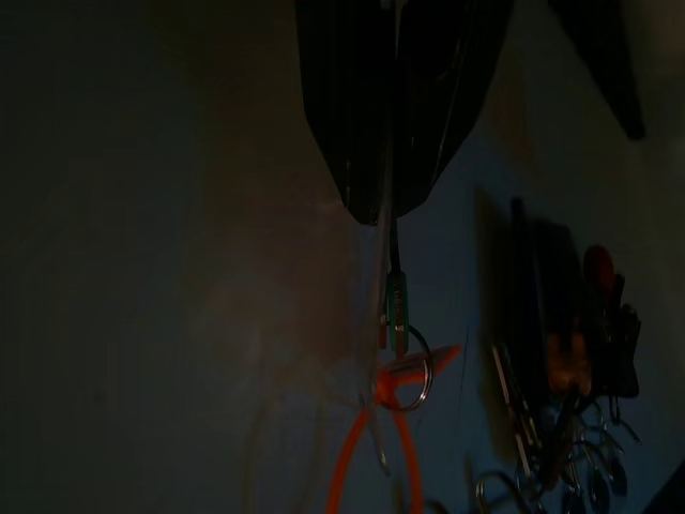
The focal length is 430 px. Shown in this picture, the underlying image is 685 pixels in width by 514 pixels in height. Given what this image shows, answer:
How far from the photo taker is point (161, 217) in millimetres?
93

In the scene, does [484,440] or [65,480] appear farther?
[484,440]

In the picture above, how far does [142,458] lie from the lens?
8.2cm

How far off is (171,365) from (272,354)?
0.026 m

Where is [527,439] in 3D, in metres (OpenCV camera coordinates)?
(0.075, 0.071, 0.173)

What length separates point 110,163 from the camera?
0.088m

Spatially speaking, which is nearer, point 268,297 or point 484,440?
point 268,297

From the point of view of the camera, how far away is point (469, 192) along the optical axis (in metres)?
0.203

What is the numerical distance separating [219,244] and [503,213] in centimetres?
16.8

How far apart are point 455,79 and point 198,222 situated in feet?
0.212

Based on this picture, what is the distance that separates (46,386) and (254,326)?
0.144 ft

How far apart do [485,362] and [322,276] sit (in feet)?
0.326

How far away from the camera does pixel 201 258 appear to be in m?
0.099

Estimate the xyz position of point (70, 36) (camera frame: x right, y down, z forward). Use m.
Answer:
(-0.057, -0.047, 0.088)

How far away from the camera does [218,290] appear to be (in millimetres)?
101

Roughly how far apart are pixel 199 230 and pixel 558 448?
6.14 inches

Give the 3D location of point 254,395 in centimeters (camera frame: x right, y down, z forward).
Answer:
(-2.1, 3.1, 10.2)

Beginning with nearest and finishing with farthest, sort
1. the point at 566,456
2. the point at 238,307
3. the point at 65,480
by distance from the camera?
the point at 65,480 < the point at 238,307 < the point at 566,456

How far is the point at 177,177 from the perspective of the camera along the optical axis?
9.8 cm

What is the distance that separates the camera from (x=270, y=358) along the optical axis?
10.7 centimetres

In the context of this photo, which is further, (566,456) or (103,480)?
(566,456)

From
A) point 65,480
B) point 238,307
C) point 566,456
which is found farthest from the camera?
point 566,456

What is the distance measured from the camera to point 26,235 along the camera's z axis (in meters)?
0.076
